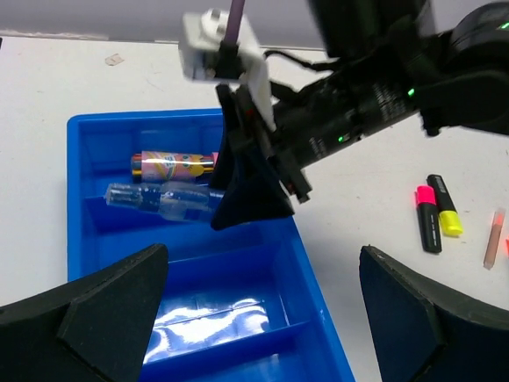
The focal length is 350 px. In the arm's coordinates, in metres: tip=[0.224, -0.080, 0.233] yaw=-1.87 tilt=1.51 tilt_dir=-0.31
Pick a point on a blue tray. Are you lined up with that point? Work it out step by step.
Blue tray: at (244, 347)
Where the gripper would land, going straight down: (217, 356)
Error right in the image ≈ 0.024 m
Error up in the image ≈ 0.011 m
Image right, in the arm's axes = (cos(yaw), sin(yaw)) = (cos(-1.87), sin(-1.87)) = (-0.295, -0.956)
Image up, in the arm's axes = (-sin(yaw), cos(yaw)) = (0.956, -0.295)
Move = error right × image right + error up × image up = 0.024 × (-0.295, -0.956) + 0.011 × (0.956, -0.295) = (0.003, -0.026) m
New position = tip + move = (0.224, -0.080) + (0.003, -0.026) = (0.227, -0.106) m
Length of the move = √(0.003² + (-0.026)²) = 0.026 m
Lined up (within 0.02 m)? 0.026 ≥ 0.02, so no
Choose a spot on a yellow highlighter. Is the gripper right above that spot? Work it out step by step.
Yellow highlighter: at (449, 219)
Where the gripper would land, going straight down: (217, 356)
Error right in the image ≈ 0.308 m
Error up in the image ≈ 0.205 m
Image right, in the arm's axes = (cos(yaw), sin(yaw)) = (cos(-1.87), sin(-1.87)) = (-0.295, -0.956)
Image up, in the arm's axes = (-sin(yaw), cos(yaw)) = (0.956, -0.295)
Move = error right × image right + error up × image up = 0.308 × (-0.295, -0.956) + 0.205 × (0.956, -0.295) = (0.105, -0.355) m
New position = tip + move = (0.224, -0.080) + (0.105, -0.355) = (0.329, -0.435) m
Length of the move = √(0.105² + (-0.355)²) = 0.370 m
Lined up (within 0.02 m)? 0.370 ≥ 0.02, so no
